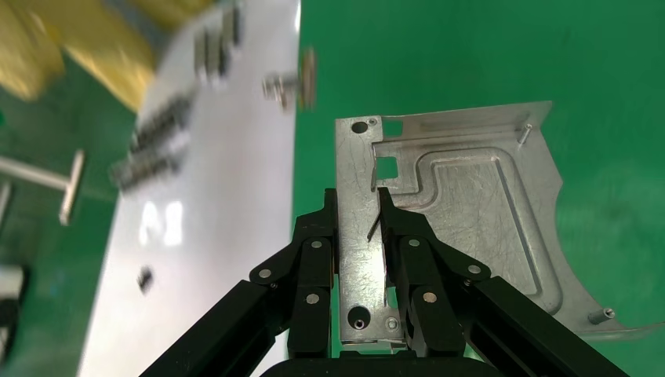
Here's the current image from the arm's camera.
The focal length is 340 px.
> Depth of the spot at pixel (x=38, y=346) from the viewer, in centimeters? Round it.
The camera is 160 centimeters from the spot at pixel (x=38, y=346).
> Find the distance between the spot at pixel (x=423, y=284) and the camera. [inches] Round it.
4 inches, roughly.
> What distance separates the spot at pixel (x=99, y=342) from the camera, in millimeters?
Maybe 523 millimeters.
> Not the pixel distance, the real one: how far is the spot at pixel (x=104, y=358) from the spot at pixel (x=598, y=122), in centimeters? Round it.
approx 66 centimeters
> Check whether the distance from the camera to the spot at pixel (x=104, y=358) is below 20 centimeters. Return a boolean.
false
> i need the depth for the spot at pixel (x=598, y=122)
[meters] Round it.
Estimated at 0.23 meters.
